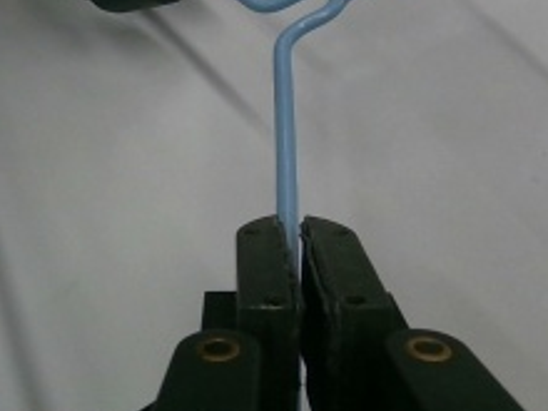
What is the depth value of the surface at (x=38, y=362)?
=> 0.128 m or so.
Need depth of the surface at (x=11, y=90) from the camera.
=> 0.160 m, roughly.
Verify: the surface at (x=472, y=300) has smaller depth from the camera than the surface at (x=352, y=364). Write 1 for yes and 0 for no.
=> 0
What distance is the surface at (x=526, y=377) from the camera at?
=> I'd estimate 0.135 m.
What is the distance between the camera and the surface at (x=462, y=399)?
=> Looks like 0.059 m.
